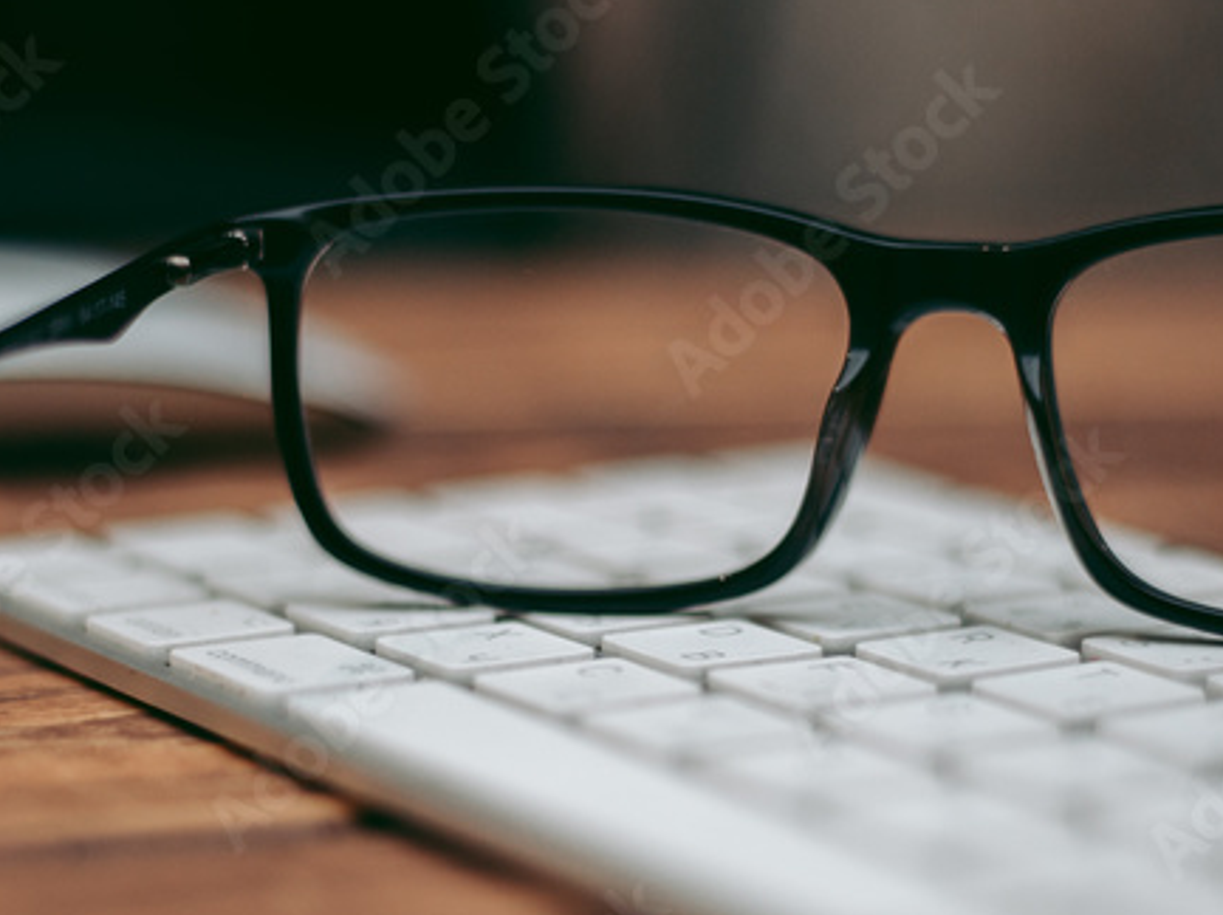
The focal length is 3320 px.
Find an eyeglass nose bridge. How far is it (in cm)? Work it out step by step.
Position in the image: (953, 292)
Edges: (848, 295), (1049, 303)
Size in pixels = √((1049 - 848)² + (303 - 295)²) = 201 px
Actual size ≈ 1.9 cm
Depth = focal length × actual size / size in pixels = 3320 × 1.9 / 201 = 31.4 cm
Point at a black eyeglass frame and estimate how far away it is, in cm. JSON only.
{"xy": [973, 289], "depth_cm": 30.9}
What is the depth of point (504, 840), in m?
0.238
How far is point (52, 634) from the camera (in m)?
0.286
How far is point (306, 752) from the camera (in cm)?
25.7
